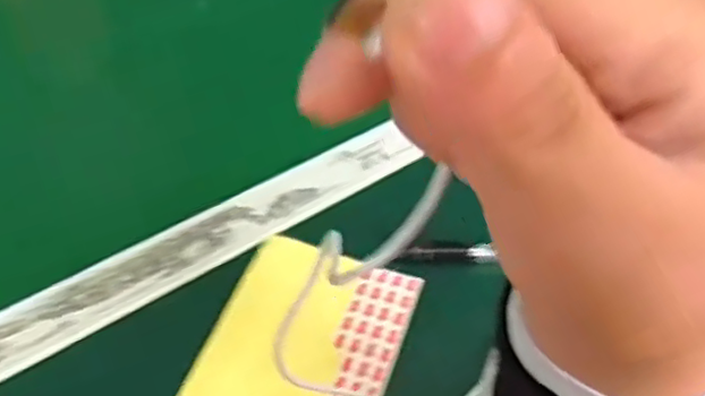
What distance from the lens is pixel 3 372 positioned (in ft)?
1.273

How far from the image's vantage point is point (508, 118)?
0.092 metres

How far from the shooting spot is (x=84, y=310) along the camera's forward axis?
0.413m

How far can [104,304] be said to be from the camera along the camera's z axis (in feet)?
1.366

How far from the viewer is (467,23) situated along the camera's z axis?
9.1 centimetres

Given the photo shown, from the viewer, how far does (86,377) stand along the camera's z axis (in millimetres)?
588
